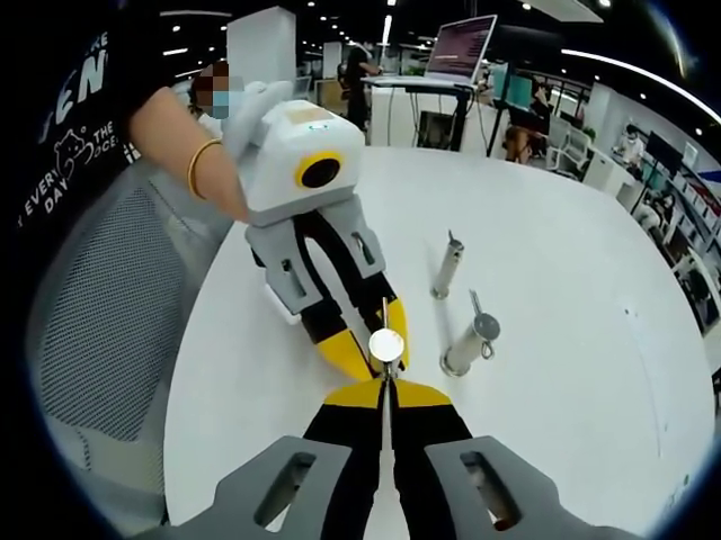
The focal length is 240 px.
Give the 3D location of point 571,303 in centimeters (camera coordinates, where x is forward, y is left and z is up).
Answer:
(22.5, -24.9, -3.6)

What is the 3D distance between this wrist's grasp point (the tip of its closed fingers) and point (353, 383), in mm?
56

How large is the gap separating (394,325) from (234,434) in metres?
0.156

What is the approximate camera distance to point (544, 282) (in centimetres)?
24.5

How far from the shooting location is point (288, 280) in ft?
0.453

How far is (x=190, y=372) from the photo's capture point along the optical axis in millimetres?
158

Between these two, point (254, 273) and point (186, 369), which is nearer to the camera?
point (186, 369)

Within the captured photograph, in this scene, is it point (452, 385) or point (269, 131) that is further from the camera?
point (452, 385)

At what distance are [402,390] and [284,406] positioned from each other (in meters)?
0.110

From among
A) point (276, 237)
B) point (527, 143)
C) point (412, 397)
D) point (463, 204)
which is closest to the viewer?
point (412, 397)

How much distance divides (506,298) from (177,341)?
0.393 meters

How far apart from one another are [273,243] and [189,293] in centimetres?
22.1

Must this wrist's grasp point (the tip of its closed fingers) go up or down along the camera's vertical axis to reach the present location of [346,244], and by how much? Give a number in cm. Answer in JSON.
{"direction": "up", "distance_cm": 8.2}

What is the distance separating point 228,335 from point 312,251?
132mm

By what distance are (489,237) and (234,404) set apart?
0.344 metres

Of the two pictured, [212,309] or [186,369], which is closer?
[186,369]

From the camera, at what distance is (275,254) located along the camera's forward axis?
0.454ft

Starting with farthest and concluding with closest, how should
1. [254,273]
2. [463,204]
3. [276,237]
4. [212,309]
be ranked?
[463,204]
[254,273]
[212,309]
[276,237]

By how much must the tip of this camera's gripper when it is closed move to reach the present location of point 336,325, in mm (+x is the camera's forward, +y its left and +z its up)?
(15, 28, 31)

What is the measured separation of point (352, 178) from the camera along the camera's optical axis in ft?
0.461

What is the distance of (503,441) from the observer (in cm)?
13.5

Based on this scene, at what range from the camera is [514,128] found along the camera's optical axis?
158.0 centimetres

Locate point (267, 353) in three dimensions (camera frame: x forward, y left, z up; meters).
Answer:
(0.182, 0.092, -0.068)

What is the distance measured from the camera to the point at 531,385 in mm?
165

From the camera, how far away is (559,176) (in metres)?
0.538

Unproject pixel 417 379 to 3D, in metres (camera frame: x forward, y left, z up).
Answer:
(0.174, -0.033, -0.083)

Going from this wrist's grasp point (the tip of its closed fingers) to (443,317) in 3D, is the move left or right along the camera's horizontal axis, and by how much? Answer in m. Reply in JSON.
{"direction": "right", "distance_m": 0.059}
